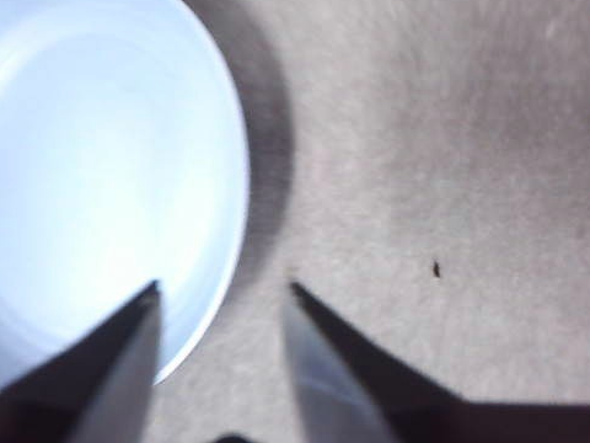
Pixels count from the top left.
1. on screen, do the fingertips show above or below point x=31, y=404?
above
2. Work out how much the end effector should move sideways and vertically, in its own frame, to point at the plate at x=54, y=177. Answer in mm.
82 left, 21 down
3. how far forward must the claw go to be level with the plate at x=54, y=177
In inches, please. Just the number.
5.8
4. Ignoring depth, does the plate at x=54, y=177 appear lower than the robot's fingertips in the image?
no
